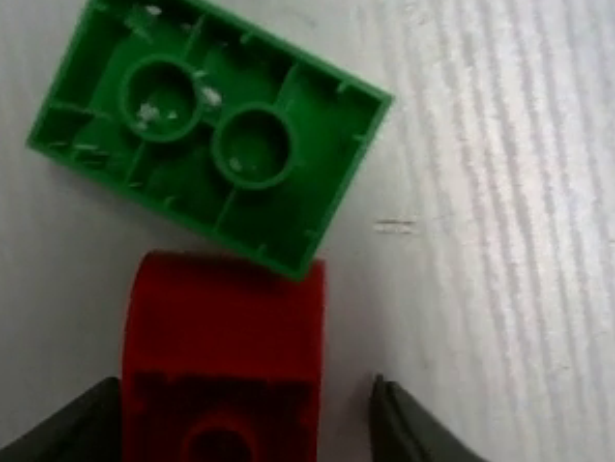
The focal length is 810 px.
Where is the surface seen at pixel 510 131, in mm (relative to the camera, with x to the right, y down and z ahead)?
(36, -17, 146)

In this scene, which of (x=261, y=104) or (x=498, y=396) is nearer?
(x=261, y=104)

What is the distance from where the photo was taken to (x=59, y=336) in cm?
15.0

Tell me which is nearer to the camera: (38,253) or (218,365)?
(218,365)

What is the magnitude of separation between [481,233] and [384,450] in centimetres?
4.4

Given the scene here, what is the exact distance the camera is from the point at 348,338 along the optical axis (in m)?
0.148

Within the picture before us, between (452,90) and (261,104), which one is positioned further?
(452,90)

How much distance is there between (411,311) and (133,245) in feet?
0.171

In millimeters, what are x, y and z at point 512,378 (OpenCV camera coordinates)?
(38, 27, 148)

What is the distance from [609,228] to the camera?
0.480 ft

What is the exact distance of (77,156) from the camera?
4.93 inches

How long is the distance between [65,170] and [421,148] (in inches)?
2.53

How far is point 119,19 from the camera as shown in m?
0.126

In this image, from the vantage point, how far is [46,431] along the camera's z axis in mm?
112

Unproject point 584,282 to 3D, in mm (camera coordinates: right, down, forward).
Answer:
(50, 10, 147)

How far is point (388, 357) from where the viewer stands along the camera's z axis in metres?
0.149

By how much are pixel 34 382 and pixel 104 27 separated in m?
0.068

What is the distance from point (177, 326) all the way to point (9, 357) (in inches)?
1.68

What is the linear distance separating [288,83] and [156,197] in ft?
0.090

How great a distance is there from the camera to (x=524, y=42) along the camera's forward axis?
145mm

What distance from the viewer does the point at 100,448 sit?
119 mm
